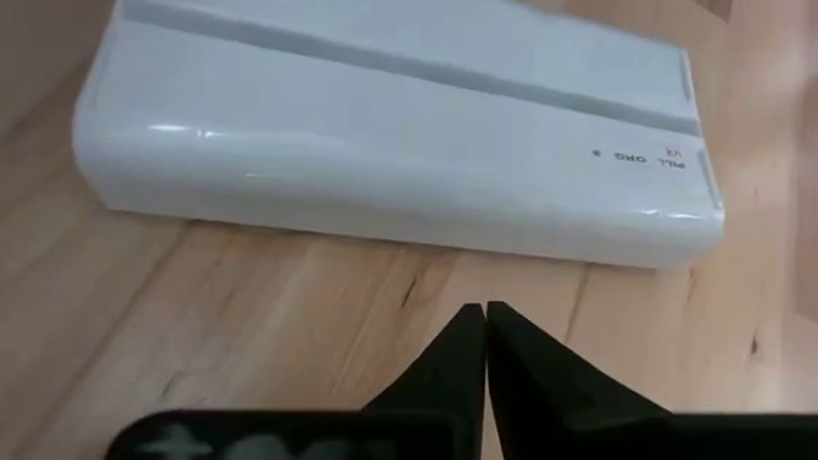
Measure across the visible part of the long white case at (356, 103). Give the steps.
True size: about 17.2 cm
Edges: (90, 74), (705, 142)
Size in the image = sqrt((705 - 90)^2 + (142 - 74)^2) = 619 px
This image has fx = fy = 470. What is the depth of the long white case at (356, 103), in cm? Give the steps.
Depth = focal length * true size / size in the image = 470 * 17.2 / 619 = 13.1 cm
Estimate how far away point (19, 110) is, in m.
0.13
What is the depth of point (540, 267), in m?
0.16
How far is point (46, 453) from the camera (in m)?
0.11
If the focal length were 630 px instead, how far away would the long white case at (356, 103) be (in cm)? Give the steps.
Depth = focal length * true size / size in the image = 630 * 17.2 / 619 = 17.5 cm
